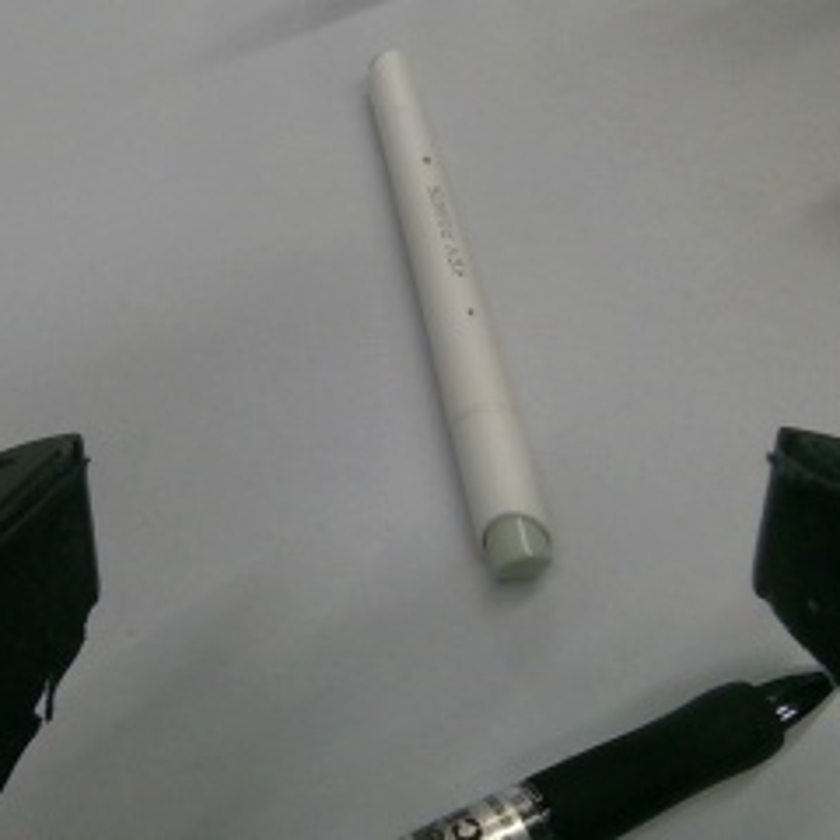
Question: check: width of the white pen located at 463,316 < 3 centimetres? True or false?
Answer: True

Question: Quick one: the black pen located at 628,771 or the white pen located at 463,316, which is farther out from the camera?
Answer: The white pen

